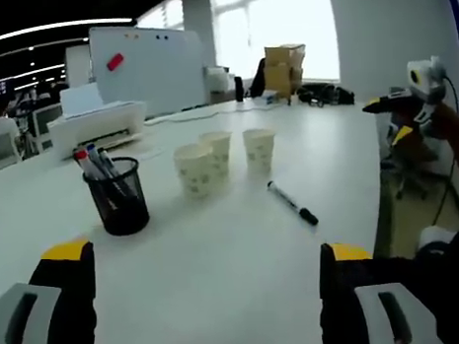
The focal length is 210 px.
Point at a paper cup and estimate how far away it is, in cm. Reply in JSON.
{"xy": [191, 158], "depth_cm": 33.7}
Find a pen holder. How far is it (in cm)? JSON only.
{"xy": [117, 195], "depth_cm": 26.4}
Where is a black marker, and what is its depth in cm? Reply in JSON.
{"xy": [304, 212], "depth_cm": 27.1}
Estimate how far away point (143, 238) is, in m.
0.279
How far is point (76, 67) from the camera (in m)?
4.667
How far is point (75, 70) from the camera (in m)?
4.667
